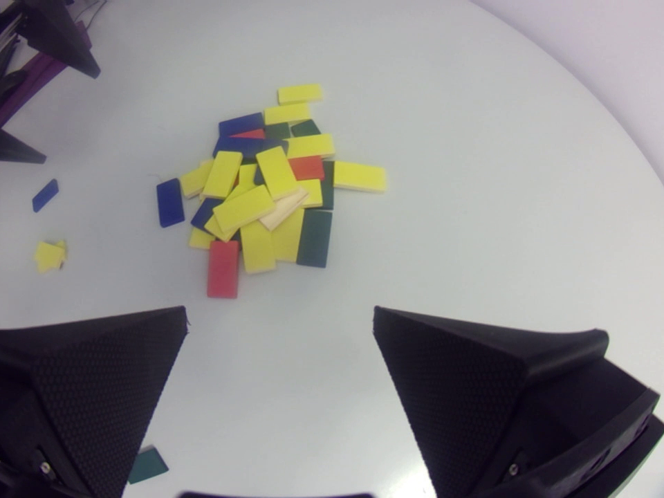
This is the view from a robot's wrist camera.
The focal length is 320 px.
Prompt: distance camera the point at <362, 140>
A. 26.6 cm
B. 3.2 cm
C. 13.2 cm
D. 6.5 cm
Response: A

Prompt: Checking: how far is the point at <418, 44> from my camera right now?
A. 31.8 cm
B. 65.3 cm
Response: A

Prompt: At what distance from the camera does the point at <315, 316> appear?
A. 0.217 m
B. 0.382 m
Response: A

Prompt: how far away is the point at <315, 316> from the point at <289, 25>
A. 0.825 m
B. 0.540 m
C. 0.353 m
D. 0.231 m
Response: C

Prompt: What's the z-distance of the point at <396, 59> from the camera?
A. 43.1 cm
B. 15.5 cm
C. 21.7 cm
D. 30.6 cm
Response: D

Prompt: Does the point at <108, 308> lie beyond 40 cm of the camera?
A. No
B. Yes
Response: A

